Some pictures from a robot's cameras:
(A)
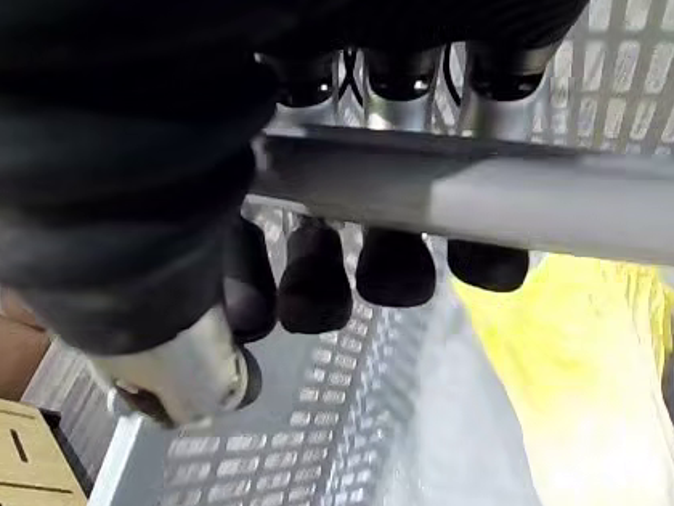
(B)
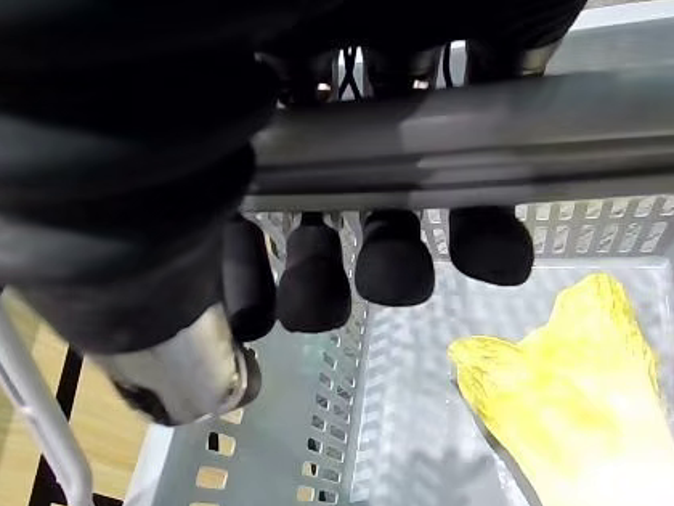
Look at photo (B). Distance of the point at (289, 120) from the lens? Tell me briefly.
Somewhere near 9.7 centimetres.
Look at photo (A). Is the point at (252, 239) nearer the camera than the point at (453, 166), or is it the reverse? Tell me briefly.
The point at (453, 166), I think.
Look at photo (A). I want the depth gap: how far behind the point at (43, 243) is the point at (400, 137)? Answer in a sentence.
I'd say 3.3 centimetres.
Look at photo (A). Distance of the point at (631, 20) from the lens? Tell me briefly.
20.6 centimetres or so.
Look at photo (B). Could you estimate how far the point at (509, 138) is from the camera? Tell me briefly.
8.6 centimetres or so.
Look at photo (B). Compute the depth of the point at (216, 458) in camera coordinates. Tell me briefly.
Estimated at 21.1 centimetres.
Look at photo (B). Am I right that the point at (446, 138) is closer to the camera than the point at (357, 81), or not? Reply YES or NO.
YES.
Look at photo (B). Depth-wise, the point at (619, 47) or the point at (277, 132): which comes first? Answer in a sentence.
The point at (277, 132) is nearer.
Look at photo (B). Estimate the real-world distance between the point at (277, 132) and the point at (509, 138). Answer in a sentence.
I'd say 4.3 centimetres.
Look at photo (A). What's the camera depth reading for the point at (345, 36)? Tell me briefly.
Approximately 8.9 centimetres.
